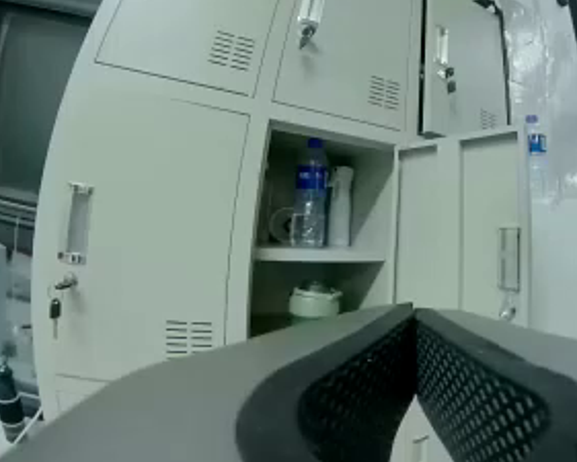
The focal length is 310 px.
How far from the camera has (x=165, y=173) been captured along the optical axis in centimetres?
46.5

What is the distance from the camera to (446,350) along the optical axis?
8.1 centimetres

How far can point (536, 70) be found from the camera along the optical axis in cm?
62.8

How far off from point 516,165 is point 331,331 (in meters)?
0.405

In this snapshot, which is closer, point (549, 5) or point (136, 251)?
point (136, 251)

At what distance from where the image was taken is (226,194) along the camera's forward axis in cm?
48.5

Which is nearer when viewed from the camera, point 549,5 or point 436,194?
point 436,194

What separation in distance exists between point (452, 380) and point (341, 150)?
0.697 m

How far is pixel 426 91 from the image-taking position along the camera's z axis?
0.532 m

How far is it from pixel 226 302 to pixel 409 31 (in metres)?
0.623

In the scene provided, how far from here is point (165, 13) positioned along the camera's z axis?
44.6cm

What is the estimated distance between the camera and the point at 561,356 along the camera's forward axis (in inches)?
2.18

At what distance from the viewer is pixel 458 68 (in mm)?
549

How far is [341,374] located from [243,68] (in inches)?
19.90

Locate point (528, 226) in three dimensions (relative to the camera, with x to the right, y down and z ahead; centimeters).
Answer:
(30.8, 1.1, 33.0)

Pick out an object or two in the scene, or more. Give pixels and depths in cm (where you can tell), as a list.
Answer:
- greenish lid (315, 304): 55.4 cm
- locker bank (202, 159): 47.5 cm
- clear water bottle (311, 196)

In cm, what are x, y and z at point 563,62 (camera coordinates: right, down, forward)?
(91.5, -55.9, 66.5)

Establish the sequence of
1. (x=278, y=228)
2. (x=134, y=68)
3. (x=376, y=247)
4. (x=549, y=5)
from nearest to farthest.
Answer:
1. (x=134, y=68)
2. (x=376, y=247)
3. (x=278, y=228)
4. (x=549, y=5)
